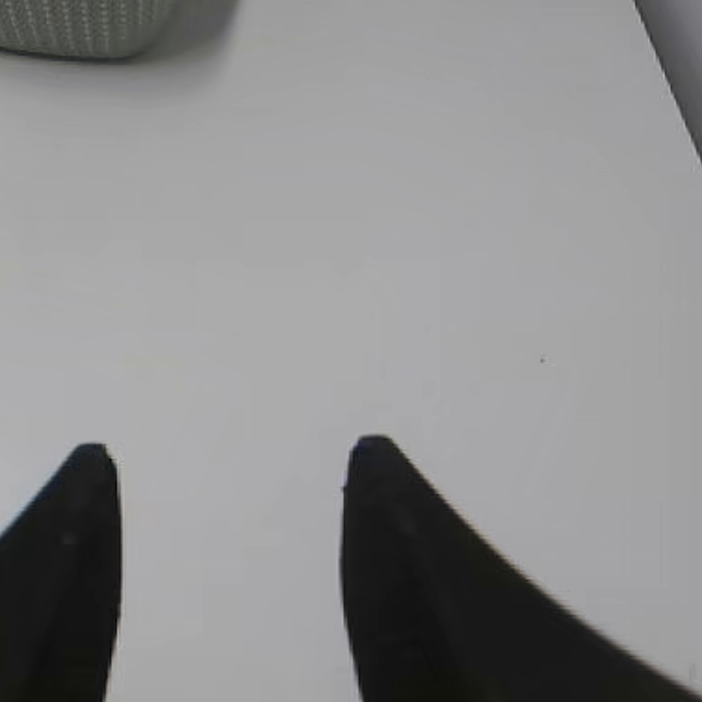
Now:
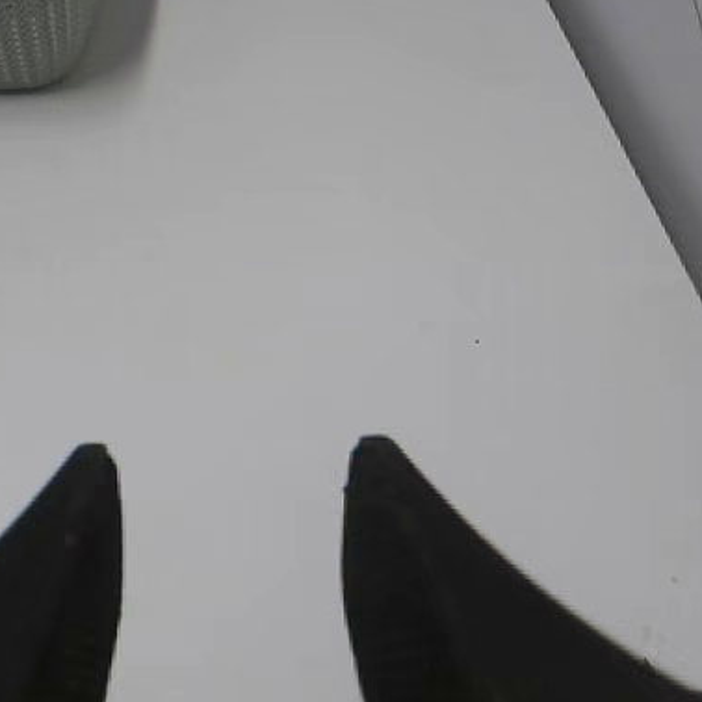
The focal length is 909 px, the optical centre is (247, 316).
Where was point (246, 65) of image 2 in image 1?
[327, 55]
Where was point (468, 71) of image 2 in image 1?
[553, 81]
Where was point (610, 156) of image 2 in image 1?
[692, 183]
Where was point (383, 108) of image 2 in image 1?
[463, 111]
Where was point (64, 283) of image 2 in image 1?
[129, 257]
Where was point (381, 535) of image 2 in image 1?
on the gripper
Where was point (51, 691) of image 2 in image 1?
on the gripper
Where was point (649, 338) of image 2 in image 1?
out of view
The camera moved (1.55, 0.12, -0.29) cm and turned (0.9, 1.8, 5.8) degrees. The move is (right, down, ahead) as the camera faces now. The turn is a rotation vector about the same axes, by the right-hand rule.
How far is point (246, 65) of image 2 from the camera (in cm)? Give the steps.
Same point in image 1: (327, 55)
Lens distortion: small
With the camera's turn undone = (327, 55) rotated by (-0.9, -1.8, -5.8) degrees = (272, 66)
Parallax in x = 272 - 246 = 26 px
Pixels from centre = 272 - 247 = 25 px
Depth = (focal length * move right - pixels from centre * move ahead) / parallax = (909 * 1.55 - 25 * (-0.29)) / 26 = (1408.95 - (-7.25)) / 26 = 1416.2 / 26 = 54.5 cm
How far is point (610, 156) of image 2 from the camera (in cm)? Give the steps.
Same point in image 1: (692, 183)
Lens distortion: small
With the camera's turn undone = (692, 183) rotated by (-0.9, -1.8, -5.8) degrees = (641, 157)
Parallax in x = 641 - 610 = 31 px
Pixels from centre = 641 - 247 = 394 px
Depth = (focal length * move right - pixels from centre * move ahead) / parallax = (909 * 1.55 - 394 * (-0.29)) / 31 = (1408.95 - (-114.26)) / 31 = 1523.21 / 31 = 49.1 cm
